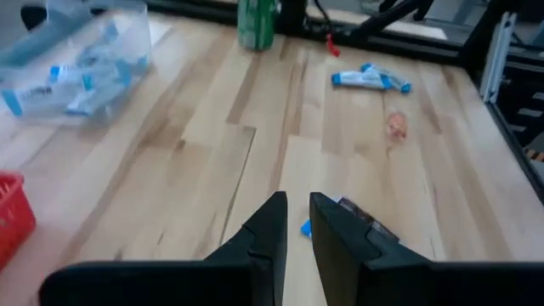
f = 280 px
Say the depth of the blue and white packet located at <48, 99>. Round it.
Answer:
33 cm
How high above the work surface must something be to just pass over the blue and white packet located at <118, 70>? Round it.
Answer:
3 cm
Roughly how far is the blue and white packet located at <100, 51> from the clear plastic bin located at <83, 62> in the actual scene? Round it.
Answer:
4 cm
